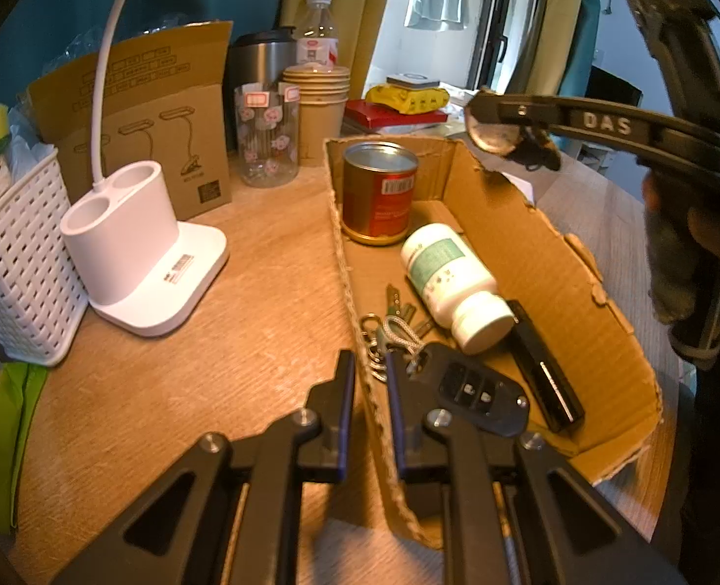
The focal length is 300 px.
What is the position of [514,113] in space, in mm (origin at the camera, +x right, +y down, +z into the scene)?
(84, -97, 127)

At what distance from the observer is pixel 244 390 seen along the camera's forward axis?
0.474 feet

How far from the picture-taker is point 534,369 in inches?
5.64

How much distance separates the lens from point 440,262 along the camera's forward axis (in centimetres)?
16.3

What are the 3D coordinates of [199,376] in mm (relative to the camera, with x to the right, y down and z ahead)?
(-89, 47, 145)

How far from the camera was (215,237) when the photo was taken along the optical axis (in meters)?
0.207

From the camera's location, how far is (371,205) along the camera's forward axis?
8.00 inches

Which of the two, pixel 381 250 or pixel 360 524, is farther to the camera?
pixel 381 250

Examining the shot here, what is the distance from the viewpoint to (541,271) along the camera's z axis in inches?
6.29

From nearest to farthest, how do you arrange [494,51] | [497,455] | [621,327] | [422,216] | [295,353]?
1. [497,455]
2. [621,327]
3. [295,353]
4. [422,216]
5. [494,51]

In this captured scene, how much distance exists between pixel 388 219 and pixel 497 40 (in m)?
1.143

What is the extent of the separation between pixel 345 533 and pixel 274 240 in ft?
0.670

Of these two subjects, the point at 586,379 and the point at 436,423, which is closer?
the point at 436,423

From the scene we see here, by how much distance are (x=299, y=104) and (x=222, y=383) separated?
27.1cm

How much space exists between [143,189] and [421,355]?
19.6 centimetres

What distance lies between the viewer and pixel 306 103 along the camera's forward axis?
26.1 cm

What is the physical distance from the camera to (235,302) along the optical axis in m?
0.184

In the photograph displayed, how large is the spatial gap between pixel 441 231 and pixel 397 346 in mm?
74

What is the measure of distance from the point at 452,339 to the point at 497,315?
3.8cm

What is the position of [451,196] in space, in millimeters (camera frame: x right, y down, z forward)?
(85, -88, 259)

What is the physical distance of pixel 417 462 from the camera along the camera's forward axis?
0.214ft

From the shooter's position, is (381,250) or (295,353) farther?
(381,250)

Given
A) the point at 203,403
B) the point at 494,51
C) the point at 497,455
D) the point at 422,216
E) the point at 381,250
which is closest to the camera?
the point at 497,455
